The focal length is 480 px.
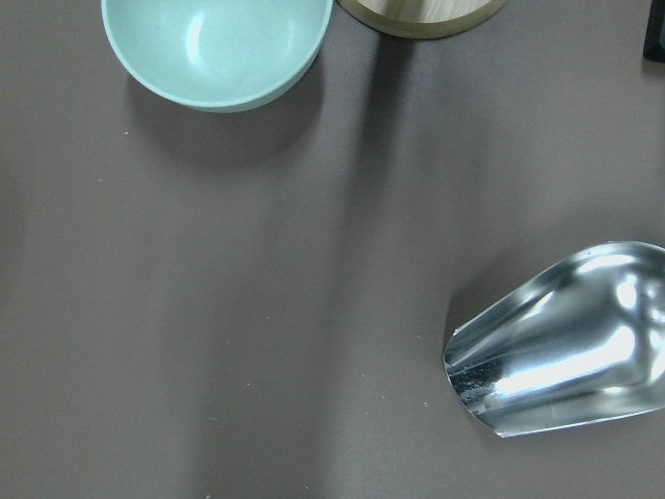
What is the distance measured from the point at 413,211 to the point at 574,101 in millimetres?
131

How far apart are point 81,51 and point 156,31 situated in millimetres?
65

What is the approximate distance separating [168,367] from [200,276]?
0.064m

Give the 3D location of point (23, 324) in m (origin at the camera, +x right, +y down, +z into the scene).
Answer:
(-0.210, 0.052, 0.324)

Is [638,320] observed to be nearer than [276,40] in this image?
Yes

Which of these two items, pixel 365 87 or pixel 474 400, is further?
pixel 365 87

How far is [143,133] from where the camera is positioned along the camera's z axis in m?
0.330

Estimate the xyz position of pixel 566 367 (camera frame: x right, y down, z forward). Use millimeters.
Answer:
(142, 73, 291)

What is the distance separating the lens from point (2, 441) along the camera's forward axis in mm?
319

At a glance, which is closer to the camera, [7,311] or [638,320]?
[638,320]

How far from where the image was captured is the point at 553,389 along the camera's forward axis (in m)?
0.292

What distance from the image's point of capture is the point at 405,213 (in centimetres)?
32.0

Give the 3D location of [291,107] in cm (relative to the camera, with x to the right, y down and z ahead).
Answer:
(-2.8, -9.6, 32.8)

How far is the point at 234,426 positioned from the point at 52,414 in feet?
0.404

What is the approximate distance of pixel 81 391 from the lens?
32.0cm

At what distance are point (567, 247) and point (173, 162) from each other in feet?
0.888

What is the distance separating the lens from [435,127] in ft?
1.061

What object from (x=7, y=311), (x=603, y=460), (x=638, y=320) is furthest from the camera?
(x=7, y=311)

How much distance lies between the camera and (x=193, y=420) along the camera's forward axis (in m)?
0.316

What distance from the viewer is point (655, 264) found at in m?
0.275

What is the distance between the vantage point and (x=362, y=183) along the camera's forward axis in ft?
1.058

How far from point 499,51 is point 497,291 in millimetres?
163

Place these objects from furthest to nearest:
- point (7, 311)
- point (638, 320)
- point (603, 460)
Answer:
point (7, 311), point (603, 460), point (638, 320)
